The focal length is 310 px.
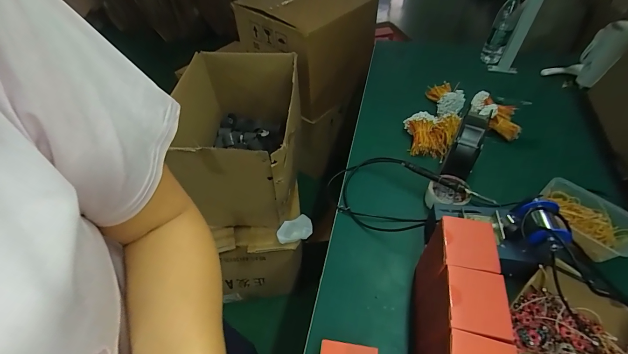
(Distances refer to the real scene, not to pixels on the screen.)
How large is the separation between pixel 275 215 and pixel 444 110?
2.064 feet

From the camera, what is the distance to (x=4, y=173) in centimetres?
14.4

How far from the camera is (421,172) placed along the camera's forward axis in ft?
2.388

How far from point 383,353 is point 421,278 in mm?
140

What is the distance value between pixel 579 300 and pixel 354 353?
1.289ft

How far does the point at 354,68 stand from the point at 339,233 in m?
0.975

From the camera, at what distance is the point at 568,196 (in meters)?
0.684

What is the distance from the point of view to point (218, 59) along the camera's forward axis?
114.6 cm

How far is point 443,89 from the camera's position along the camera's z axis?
94.5 cm

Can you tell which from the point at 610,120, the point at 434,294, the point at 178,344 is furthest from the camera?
the point at 610,120

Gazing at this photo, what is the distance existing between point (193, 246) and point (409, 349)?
1.370ft

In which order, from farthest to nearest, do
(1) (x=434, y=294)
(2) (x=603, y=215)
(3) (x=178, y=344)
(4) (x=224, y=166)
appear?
(4) (x=224, y=166), (2) (x=603, y=215), (1) (x=434, y=294), (3) (x=178, y=344)

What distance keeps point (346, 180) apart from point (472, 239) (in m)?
0.368

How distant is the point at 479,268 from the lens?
1.418 feet

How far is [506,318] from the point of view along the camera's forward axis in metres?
0.386

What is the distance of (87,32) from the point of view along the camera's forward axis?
21.0cm

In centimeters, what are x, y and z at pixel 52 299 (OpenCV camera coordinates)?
(-12.6, 5.8, 15.1)

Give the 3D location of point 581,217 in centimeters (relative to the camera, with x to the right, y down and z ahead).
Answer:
(54.9, 8.3, 64.5)

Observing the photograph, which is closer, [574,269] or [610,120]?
[574,269]

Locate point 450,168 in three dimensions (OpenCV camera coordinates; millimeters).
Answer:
(312, -20, 717)

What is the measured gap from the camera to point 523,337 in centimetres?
51.2

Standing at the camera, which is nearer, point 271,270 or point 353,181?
point 353,181
